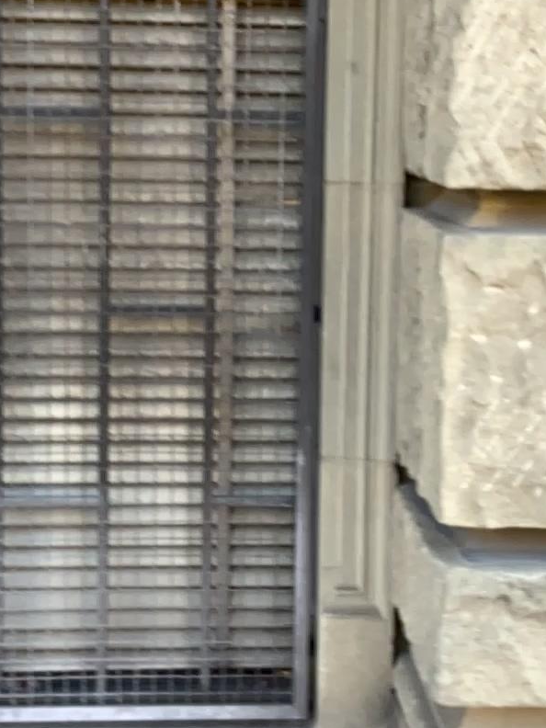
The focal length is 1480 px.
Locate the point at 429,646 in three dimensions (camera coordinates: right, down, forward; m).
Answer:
(0.25, 0.45, 2.42)

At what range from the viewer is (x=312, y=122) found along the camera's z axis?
267cm

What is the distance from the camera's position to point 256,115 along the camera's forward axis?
2.70 metres

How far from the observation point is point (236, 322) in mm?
2775

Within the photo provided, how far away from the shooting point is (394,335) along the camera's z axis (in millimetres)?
2615

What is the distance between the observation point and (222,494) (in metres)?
2.85

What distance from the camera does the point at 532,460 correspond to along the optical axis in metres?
2.21

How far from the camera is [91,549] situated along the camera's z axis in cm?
287

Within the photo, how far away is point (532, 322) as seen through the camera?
2179 millimetres

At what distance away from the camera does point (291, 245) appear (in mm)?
2737
